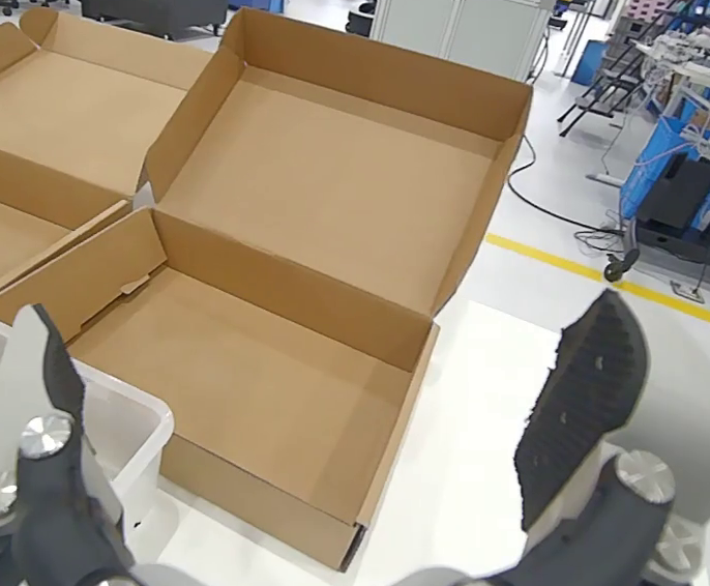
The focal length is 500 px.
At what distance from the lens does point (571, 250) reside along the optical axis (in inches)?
80.97

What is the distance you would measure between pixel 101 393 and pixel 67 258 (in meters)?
0.169

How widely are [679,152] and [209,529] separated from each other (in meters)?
2.246

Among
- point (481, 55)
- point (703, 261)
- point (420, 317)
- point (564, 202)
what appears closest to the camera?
point (420, 317)

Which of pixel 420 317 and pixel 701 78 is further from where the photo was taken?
pixel 701 78

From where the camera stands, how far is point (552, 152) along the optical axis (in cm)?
301.5

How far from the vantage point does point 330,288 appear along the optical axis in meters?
0.464

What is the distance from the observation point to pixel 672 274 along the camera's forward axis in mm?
2057

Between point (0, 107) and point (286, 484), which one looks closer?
point (286, 484)

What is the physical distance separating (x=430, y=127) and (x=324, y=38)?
14.1cm

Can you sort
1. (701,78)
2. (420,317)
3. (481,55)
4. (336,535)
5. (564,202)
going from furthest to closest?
(481,55)
(564,202)
(701,78)
(420,317)
(336,535)

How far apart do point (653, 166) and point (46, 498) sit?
250.2cm

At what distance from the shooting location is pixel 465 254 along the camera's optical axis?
443 mm

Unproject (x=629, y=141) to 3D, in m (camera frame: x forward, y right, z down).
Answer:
(3.535, 1.940, -1.074)

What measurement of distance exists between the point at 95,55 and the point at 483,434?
68.1 cm

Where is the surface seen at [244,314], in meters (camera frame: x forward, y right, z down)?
(0.492, -0.113, 0.021)

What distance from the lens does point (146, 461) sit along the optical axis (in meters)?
0.274

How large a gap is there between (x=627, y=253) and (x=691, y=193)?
0.387 meters

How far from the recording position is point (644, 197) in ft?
6.658

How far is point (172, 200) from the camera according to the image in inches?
19.34

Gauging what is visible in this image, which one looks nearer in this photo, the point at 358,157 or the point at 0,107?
the point at 358,157

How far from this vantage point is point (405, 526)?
1.204ft

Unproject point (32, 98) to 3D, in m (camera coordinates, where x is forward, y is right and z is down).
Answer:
(0.581, -0.408, -0.245)
